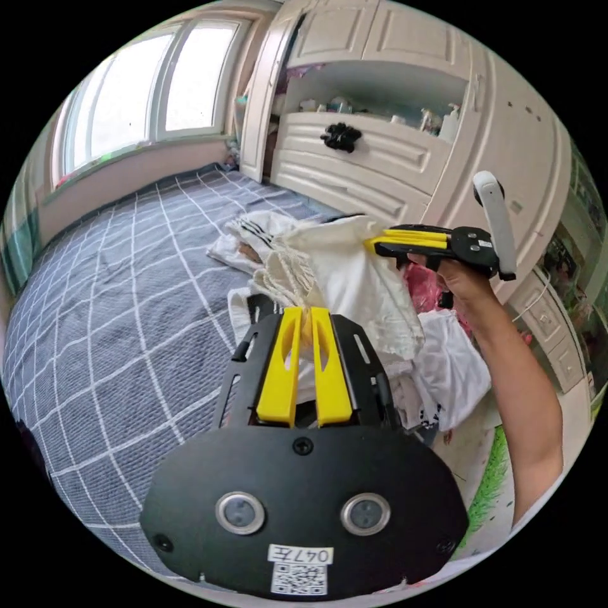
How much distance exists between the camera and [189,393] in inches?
11.04

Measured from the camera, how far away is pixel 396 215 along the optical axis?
604 mm

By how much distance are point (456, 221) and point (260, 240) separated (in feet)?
2.13

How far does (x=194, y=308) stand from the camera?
15.55 inches

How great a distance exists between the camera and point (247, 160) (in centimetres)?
96.7

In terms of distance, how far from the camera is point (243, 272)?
483 millimetres

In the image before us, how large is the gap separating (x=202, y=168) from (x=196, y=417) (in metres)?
1.63

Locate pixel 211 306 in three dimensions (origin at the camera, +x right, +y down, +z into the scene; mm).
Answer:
(-235, -2, 407)

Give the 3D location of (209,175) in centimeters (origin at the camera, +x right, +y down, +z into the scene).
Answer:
(-74.4, -102.2, 103.1)

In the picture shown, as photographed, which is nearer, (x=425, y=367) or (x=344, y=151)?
(x=425, y=367)

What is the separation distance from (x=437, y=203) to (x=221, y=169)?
58.80 inches

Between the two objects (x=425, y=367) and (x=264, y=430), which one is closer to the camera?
(x=264, y=430)

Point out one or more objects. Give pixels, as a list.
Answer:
- crumpled white cotton shorts (354, 285)
- grey checked bedspread (114, 285)

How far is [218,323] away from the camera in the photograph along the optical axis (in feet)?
1.26

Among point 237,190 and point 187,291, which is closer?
point 187,291

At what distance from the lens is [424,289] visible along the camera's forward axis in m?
0.44

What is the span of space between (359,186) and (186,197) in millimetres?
971

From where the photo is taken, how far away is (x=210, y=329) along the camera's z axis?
374 mm
